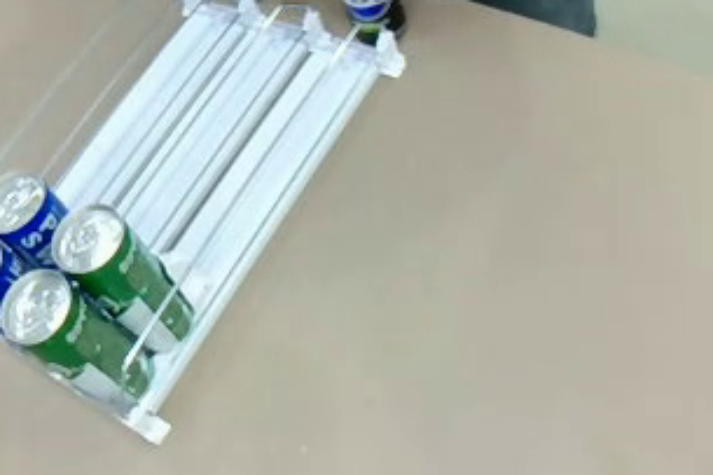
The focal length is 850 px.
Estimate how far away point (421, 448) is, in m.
0.56
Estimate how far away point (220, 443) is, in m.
0.59
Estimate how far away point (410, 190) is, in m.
0.65
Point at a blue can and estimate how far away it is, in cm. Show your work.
Position in the image: (24, 211)
Opposite edges: (5, 241), (53, 193)
Size in the image = sqrt((53 - 5)^2 + (241 - 193)^2) = 68 px
Actual size: about 4.6 cm
Depth = focal length * actual size / size in the image = 850 * 4.6 / 68 = 57.5 cm
